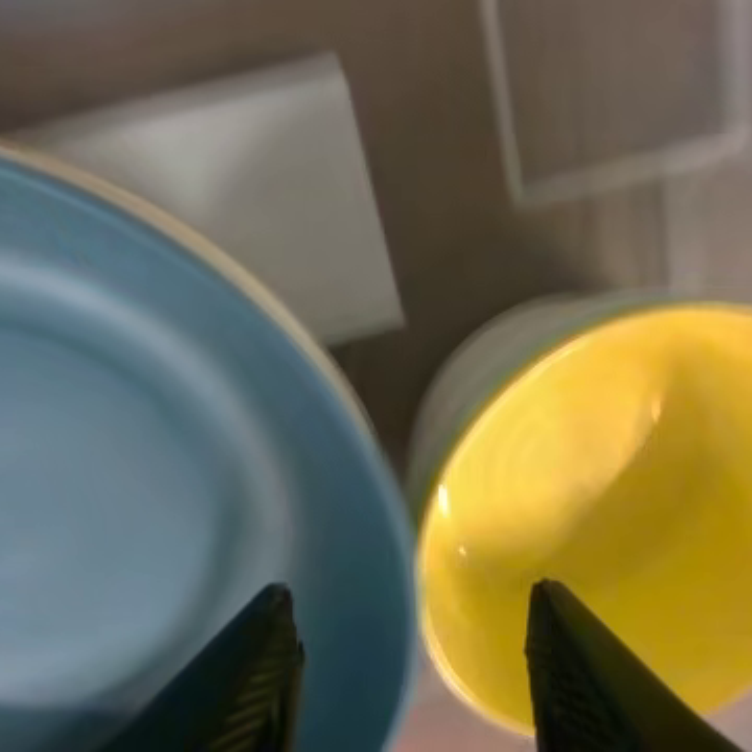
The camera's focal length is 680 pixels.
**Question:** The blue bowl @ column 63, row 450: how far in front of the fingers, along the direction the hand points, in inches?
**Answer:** Approximately 3.1 in.

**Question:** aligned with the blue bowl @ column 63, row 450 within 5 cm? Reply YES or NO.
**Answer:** NO.

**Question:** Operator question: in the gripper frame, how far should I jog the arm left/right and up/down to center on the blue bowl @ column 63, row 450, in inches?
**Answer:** Left: 3.6 in, down: 0.9 in.

